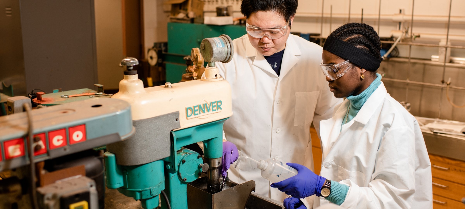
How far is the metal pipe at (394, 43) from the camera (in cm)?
302.3
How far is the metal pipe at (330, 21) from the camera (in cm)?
366.8
